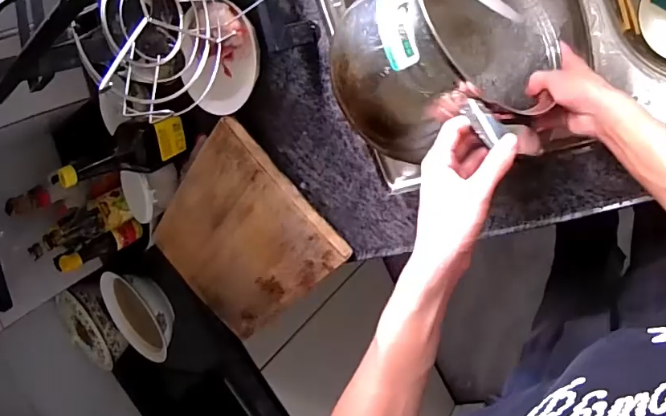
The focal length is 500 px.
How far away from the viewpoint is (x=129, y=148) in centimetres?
80.3

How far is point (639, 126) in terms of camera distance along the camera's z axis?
1.242ft

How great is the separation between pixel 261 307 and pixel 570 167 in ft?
1.963

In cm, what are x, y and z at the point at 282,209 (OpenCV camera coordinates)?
(-7.7, 0.3, 74.4)

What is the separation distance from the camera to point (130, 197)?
902mm

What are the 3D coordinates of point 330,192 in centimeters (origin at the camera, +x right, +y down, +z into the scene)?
(-0.3, -2.3, 73.9)

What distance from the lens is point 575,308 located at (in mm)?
609

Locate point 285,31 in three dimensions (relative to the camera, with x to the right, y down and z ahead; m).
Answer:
(-0.067, -0.213, 0.589)

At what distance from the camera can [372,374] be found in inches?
15.55

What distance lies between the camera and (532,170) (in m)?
0.558

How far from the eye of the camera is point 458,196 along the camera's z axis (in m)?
0.408

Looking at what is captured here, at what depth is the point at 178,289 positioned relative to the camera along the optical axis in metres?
1.116

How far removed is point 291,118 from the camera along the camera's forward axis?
2.386 ft
